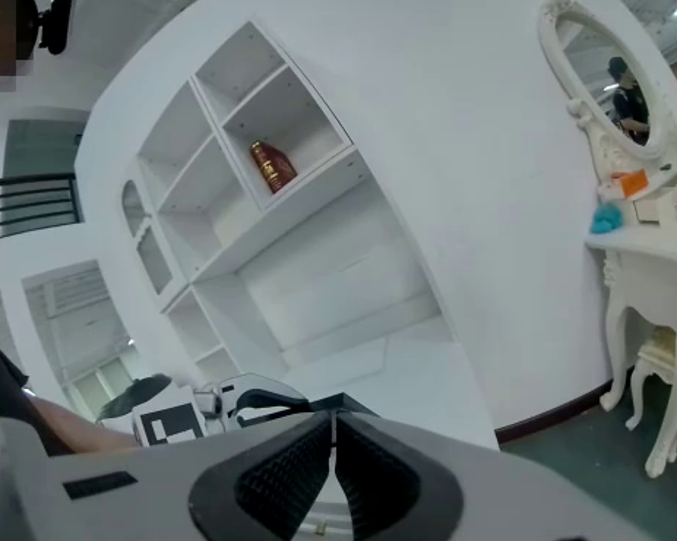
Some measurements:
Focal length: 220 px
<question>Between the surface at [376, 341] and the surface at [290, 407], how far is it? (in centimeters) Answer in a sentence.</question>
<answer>The segment joining the surface at [290, 407] and the surface at [376, 341] has a length of 52.3cm.</answer>
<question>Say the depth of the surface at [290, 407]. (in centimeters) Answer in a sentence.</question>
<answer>From the viewpoint of this photo, the surface at [290, 407] is 25.1cm away.</answer>
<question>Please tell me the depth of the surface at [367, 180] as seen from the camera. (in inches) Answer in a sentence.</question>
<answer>The surface at [367, 180] is at a depth of 28.1in.</answer>
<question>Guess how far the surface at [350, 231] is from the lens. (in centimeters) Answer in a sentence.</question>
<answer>The range from the camera to the surface at [350, 231] is 75.8cm.</answer>
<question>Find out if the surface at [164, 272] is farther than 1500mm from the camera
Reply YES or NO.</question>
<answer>NO</answer>
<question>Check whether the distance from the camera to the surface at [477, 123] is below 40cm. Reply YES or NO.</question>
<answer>NO</answer>
